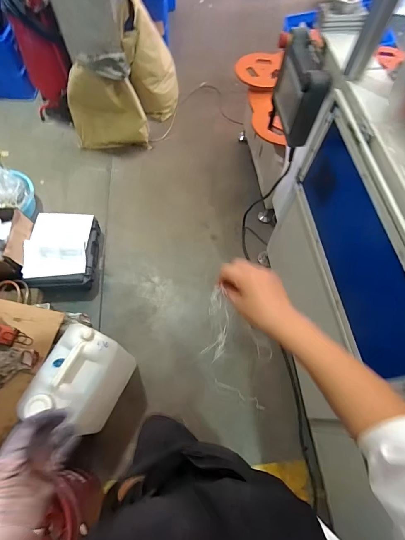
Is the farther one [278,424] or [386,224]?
[278,424]

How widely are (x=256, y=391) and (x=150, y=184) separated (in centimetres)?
137.0

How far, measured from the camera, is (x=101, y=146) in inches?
73.61

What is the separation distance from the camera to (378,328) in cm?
73.3

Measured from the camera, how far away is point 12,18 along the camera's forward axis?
1516 millimetres

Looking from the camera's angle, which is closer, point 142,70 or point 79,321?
point 79,321

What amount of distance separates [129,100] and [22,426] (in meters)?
1.801

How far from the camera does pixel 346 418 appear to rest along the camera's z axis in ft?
1.104

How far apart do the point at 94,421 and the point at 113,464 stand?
0.241 m

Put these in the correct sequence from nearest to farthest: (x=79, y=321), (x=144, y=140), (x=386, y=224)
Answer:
(x=386, y=224) → (x=79, y=321) → (x=144, y=140)

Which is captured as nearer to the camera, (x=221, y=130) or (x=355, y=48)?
(x=355, y=48)

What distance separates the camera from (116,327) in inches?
59.55

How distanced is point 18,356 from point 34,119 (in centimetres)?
160.9

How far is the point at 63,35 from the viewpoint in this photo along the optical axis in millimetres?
1592

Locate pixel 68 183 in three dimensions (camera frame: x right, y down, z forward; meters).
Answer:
(-0.836, -0.539, 1.834)

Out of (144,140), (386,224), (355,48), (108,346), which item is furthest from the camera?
(144,140)

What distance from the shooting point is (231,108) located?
1.997m

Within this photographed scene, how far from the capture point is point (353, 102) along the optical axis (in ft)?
2.287

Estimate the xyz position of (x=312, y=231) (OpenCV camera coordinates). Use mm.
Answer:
(349, -122, 937)

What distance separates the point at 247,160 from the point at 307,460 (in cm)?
165.7

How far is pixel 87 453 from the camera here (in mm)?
1160

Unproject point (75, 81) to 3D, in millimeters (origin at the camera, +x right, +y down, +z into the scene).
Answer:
(-685, -1013, 1583)

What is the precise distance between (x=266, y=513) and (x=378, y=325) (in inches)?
23.42
